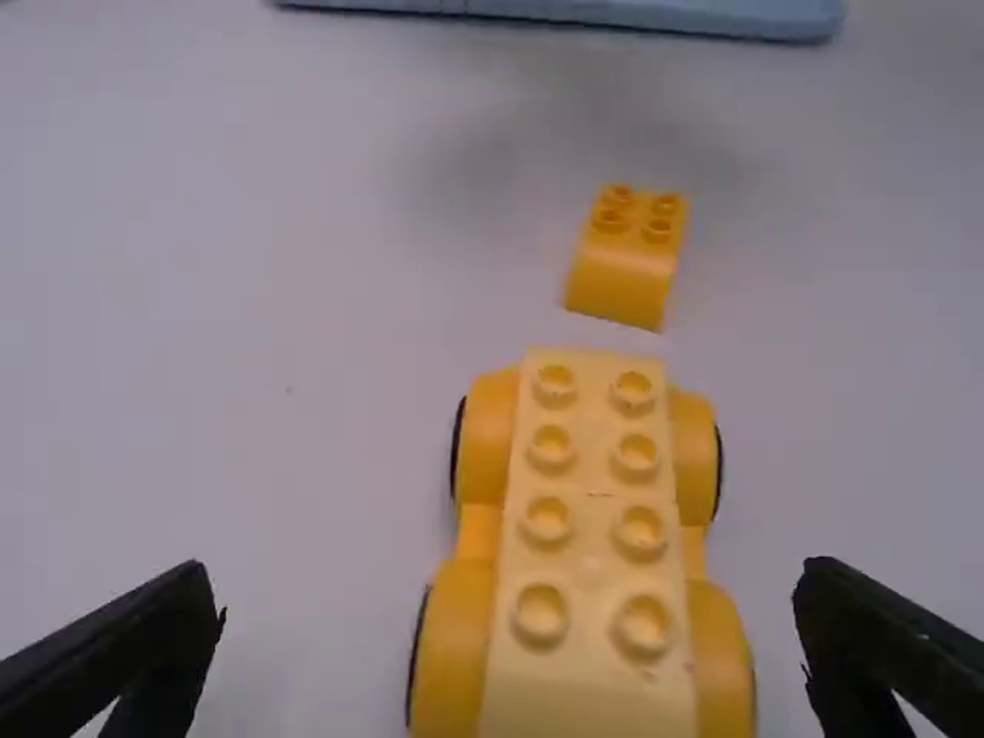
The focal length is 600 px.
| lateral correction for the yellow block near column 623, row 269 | Right |
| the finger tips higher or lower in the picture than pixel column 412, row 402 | Lower |
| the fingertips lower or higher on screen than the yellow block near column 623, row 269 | Lower |
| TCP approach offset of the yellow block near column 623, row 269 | 0.117 m |
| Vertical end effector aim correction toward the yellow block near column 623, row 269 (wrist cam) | Up |
